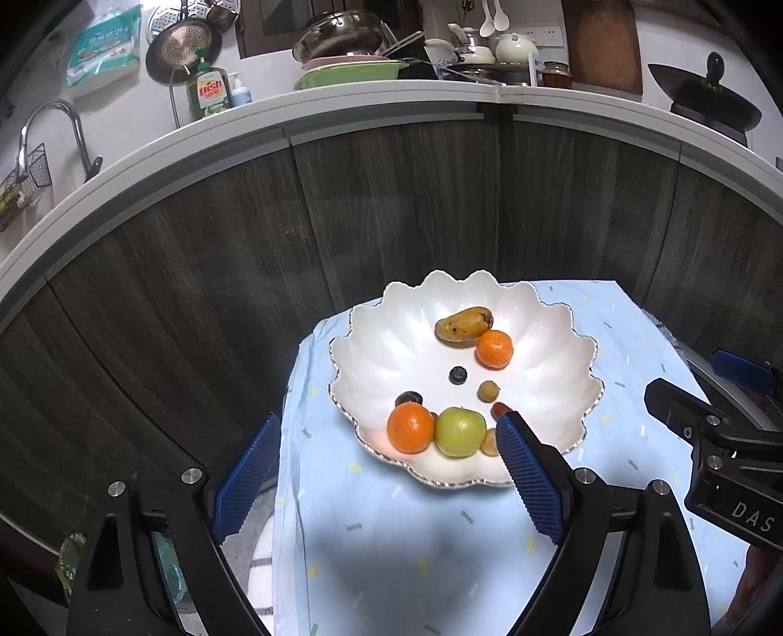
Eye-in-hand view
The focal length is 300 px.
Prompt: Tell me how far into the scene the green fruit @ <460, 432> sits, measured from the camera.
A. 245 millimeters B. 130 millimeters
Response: A

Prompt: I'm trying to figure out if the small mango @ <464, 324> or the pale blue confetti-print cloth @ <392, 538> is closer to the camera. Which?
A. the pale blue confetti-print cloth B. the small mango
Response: A

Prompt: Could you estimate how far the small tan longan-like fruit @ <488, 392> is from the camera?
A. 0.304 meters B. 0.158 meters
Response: A

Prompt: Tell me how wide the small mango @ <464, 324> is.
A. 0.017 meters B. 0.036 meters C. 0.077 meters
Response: B

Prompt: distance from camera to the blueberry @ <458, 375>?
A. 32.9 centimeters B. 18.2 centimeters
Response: A

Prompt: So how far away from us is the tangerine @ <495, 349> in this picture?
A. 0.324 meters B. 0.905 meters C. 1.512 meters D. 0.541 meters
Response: A

